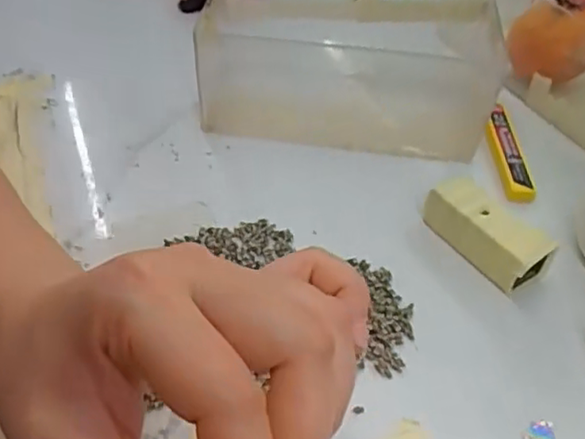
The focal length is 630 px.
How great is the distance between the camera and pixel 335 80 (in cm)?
45.4

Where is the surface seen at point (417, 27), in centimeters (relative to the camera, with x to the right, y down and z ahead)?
(8.6, -13.3, 43.7)

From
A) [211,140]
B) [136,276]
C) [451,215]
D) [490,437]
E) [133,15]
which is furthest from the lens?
[133,15]

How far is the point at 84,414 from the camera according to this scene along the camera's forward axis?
164 millimetres

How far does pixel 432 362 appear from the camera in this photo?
29.8 centimetres

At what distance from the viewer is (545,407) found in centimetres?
28.7

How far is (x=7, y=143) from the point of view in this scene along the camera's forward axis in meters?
0.38

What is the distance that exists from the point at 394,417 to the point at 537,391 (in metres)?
0.07

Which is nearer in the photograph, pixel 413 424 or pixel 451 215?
pixel 413 424

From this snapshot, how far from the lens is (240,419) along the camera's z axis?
144mm

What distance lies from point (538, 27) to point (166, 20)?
1.008 ft

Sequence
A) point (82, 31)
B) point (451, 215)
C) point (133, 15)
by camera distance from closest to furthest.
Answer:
1. point (451, 215)
2. point (133, 15)
3. point (82, 31)

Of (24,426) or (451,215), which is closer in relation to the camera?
(24,426)

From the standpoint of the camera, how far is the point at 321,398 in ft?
0.53

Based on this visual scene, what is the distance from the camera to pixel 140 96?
2.425 ft

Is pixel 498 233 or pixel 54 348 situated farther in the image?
pixel 498 233

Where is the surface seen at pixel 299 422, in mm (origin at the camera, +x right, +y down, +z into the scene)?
(2, 50, 155)

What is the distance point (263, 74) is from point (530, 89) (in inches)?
7.27

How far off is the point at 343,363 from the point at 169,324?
0.05 metres

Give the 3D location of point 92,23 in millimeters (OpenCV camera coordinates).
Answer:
(-217, -213, 668)

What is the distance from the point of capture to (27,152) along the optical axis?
363 millimetres

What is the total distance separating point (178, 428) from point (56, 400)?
4.44 inches
